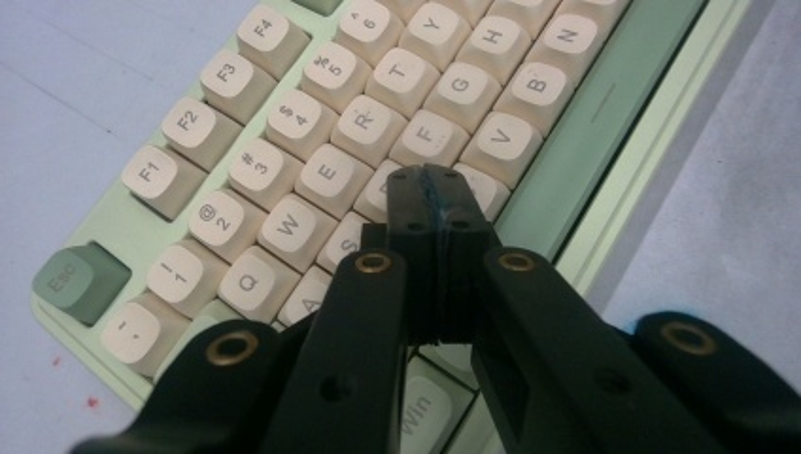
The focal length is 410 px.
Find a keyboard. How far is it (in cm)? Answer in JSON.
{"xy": [284, 142], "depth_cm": 12.2}
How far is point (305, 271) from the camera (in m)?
0.12
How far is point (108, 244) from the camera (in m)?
0.13
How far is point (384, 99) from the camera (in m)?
0.12
